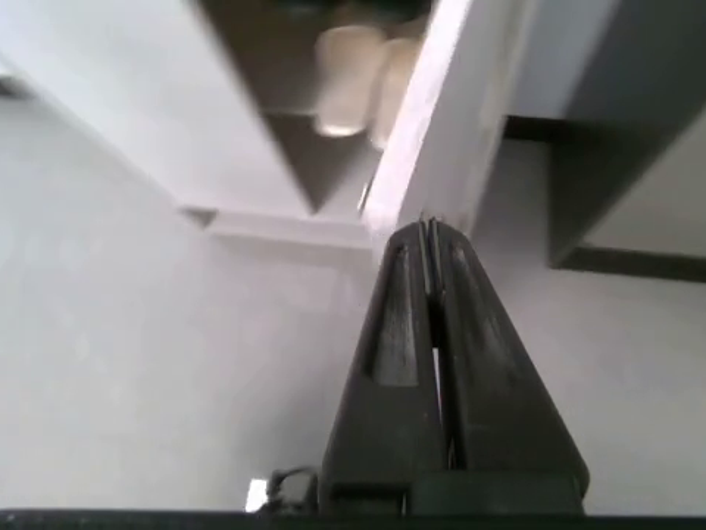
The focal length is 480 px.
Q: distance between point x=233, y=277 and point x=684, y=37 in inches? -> roughly 34.4 in
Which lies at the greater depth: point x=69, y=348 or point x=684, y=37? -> point x=69, y=348
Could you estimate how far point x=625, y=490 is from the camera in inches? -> roughly 32.8 in
